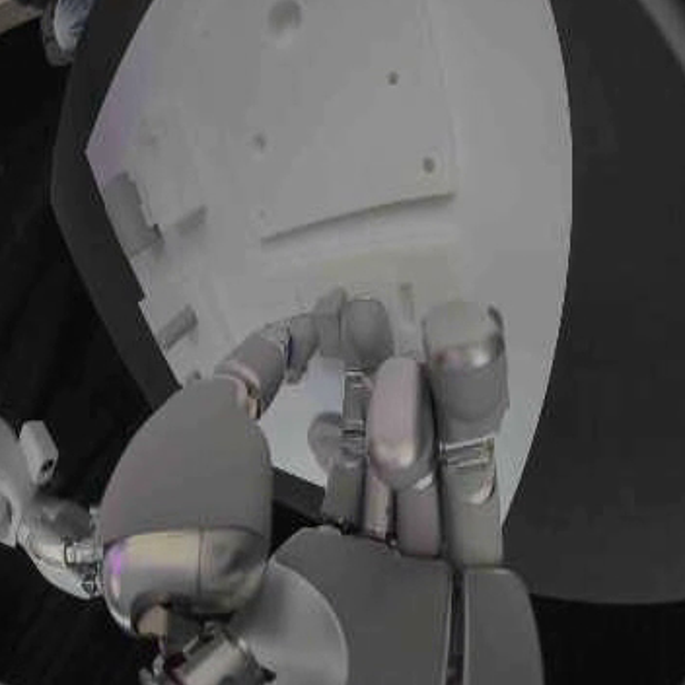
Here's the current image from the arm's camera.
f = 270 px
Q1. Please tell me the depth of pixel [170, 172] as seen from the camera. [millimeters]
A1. 136mm

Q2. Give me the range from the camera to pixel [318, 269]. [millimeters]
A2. 138mm

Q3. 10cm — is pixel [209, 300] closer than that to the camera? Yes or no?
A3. no

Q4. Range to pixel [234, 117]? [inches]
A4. 4.5in

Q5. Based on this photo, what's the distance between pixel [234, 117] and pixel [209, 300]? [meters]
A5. 0.117m

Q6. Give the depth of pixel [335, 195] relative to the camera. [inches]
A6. 4.6in

